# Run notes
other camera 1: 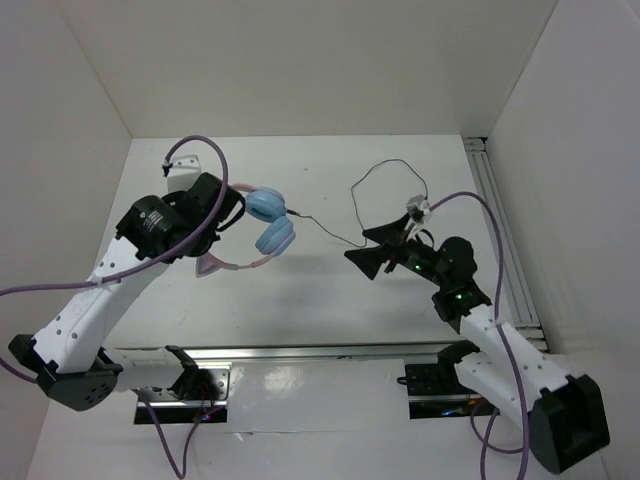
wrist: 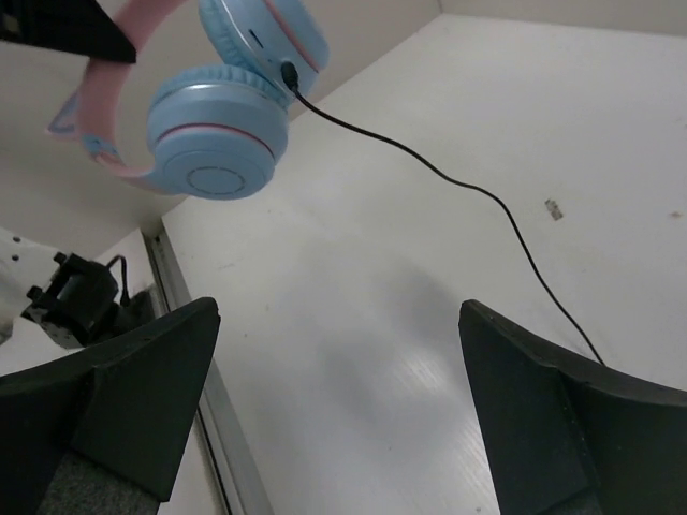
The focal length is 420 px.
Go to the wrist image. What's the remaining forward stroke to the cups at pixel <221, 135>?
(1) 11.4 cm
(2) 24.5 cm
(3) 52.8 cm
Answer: 1
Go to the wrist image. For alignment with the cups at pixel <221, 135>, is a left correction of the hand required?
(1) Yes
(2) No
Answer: 1
